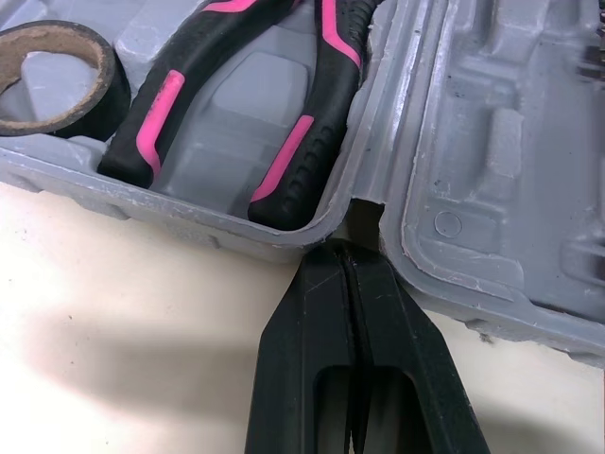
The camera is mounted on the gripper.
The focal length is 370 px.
Q1. Determine whether point (376, 31) or point (506, 325) is closer to the camera.
A1. point (506, 325)

Q2. Looking at this photo, what's the depth of point (57, 294)? Answer in metres. Number only.
A2. 0.091

Q3. Work out how far point (43, 175) is from the camera's viewpoint. Answer in metres. Number only.
A3. 0.086

Q4. Does point (158, 132) lie beyond 0.04 metres of the camera?
A4. yes

Q5. Guess how far point (571, 163) is from the lens. Answer in metres. Number only.
A5. 0.110

Q6. Range to point (529, 42)? Answer in metres. Number only.
A6. 0.123

Q7. Point (506, 325) to point (571, 163), how far? Answer in metres. Number only.
A7. 0.063

